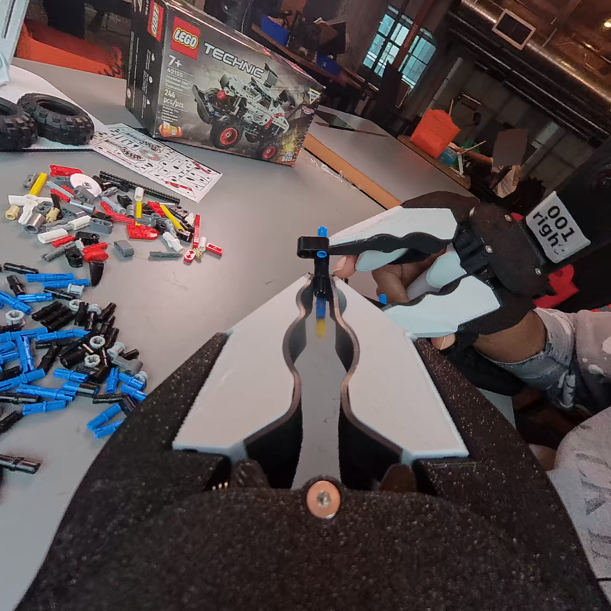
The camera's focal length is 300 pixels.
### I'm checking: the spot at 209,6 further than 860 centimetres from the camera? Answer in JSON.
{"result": false}

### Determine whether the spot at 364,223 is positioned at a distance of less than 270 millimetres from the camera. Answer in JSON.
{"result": true}

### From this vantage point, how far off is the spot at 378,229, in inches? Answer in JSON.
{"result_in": 6.7}

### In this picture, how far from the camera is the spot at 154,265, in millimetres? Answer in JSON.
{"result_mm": 261}

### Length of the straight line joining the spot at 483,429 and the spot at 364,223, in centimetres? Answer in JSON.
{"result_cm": 13.2}

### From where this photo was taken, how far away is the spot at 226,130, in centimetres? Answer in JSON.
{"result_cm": 45.5}

